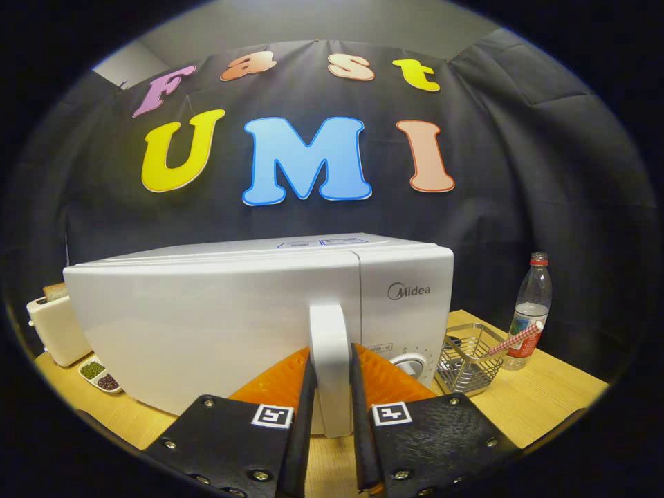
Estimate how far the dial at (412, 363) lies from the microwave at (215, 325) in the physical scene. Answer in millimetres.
138
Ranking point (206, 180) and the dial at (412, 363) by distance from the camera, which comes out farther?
point (206, 180)
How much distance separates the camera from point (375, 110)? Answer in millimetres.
591
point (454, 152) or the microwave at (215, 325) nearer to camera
microwave at (215, 325)
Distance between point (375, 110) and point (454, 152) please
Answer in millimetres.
296
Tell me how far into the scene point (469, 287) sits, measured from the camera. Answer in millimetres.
590
